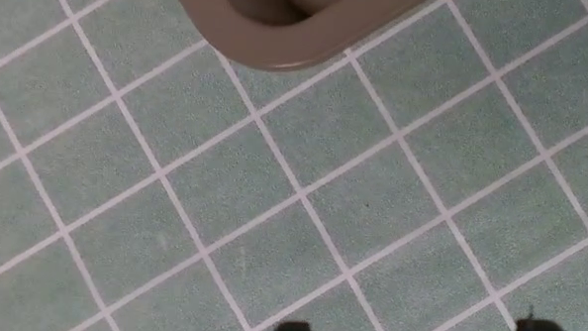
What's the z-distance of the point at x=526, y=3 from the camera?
36.7 cm.
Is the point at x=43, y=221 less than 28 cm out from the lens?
No.
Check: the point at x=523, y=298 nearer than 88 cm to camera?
Yes.
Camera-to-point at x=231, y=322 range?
37.9 cm.
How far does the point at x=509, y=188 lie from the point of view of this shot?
36.1 cm.
